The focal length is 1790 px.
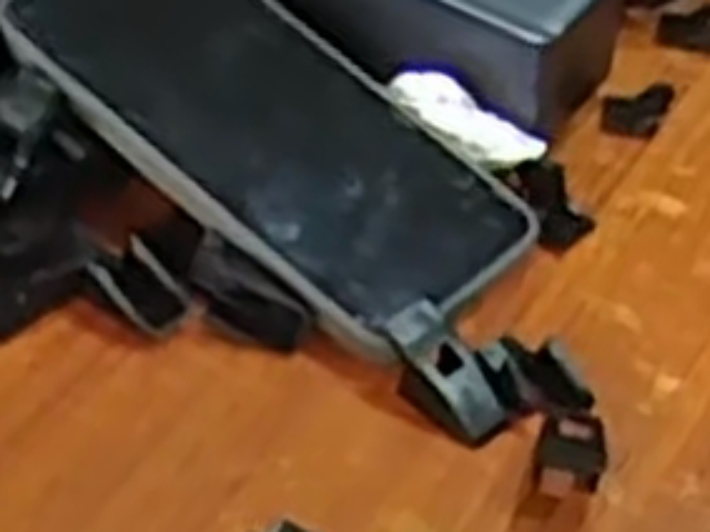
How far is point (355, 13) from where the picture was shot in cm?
56.6

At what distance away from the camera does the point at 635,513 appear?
0.468 meters

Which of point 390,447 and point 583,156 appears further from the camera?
point 583,156

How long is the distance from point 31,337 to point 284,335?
71 millimetres

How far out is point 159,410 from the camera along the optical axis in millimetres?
483

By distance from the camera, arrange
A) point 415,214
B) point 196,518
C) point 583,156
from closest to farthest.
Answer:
point 196,518 < point 415,214 < point 583,156

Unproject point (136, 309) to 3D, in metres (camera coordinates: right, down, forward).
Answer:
(-0.062, 0.012, 0.505)

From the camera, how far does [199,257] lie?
1.677 feet

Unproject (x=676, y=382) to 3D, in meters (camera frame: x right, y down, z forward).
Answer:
(0.090, 0.033, 0.509)

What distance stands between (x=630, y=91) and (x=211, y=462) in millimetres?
220

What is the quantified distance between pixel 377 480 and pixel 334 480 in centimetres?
1.1

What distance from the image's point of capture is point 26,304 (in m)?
0.496

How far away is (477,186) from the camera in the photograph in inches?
21.13

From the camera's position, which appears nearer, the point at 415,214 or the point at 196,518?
the point at 196,518

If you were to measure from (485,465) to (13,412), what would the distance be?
0.127m

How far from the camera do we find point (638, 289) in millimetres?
536

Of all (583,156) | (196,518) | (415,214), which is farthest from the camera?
(583,156)

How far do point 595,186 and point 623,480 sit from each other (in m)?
0.124

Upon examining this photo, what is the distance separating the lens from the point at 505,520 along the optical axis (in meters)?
0.465

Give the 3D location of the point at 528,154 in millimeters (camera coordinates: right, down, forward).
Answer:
(53, -34, 556)

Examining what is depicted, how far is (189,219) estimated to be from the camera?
1.687 feet

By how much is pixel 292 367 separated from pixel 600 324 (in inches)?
3.61
